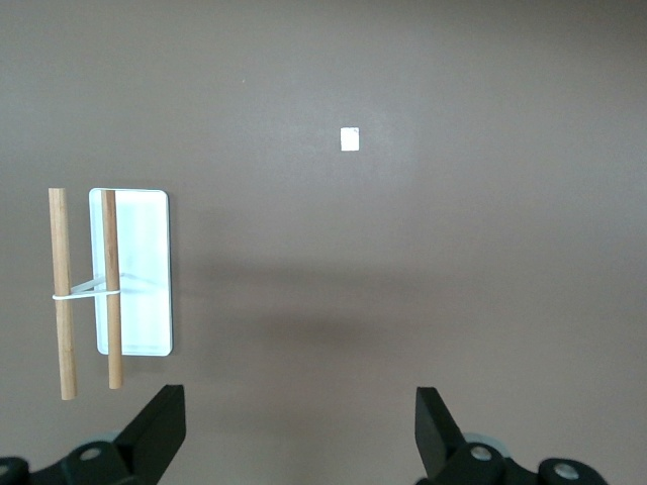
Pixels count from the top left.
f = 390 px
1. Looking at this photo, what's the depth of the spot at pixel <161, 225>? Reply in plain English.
In this image, the depth of the spot at pixel <161, 225> is roughly 546 mm.
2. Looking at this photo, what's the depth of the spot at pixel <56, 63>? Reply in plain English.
In this image, the depth of the spot at pixel <56, 63> is roughly 520 mm.
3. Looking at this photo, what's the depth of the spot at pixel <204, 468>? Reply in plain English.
In this image, the depth of the spot at pixel <204, 468> is roughly 603 mm.
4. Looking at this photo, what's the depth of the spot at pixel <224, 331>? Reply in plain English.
In this image, the depth of the spot at pixel <224, 331> is roughly 572 mm.
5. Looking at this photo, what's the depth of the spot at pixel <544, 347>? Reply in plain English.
In this image, the depth of the spot at pixel <544, 347> is roughly 578 mm.
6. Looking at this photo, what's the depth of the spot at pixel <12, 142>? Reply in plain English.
In this image, the depth of the spot at pixel <12, 142> is roughly 534 mm.
